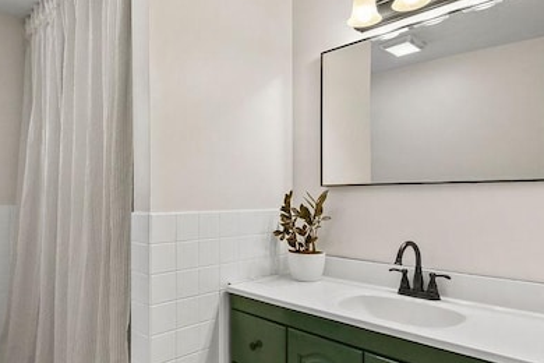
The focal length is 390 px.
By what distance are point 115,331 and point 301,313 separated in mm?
794

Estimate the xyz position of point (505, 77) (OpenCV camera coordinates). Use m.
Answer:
(0.85, -0.38, 1.60)

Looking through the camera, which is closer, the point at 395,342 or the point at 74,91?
the point at 395,342

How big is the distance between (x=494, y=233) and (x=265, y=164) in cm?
105

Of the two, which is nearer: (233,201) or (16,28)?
(233,201)

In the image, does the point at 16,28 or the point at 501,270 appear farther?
the point at 16,28

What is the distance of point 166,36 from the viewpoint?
161cm

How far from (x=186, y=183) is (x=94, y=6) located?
1.06 metres

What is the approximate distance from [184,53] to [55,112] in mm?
1064

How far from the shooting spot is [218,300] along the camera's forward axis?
5.64 feet

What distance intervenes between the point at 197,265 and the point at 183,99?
0.71 m

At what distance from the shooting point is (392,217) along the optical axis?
185cm

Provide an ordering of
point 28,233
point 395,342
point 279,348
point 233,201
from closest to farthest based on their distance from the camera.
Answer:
point 395,342, point 279,348, point 233,201, point 28,233

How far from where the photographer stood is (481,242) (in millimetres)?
1610

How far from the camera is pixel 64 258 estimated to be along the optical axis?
2003 millimetres

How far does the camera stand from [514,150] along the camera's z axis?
1.56 m

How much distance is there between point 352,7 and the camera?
2.03 m

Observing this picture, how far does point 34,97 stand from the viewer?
2.44m

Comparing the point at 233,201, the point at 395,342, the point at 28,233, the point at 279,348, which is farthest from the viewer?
the point at 28,233

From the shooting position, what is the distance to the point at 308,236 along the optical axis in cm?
196

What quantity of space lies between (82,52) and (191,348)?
1.57 meters

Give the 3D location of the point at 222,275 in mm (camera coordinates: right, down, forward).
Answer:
(-232, 435, 1751)

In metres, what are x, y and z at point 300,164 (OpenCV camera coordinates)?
(0.15, -0.09, 2.21)
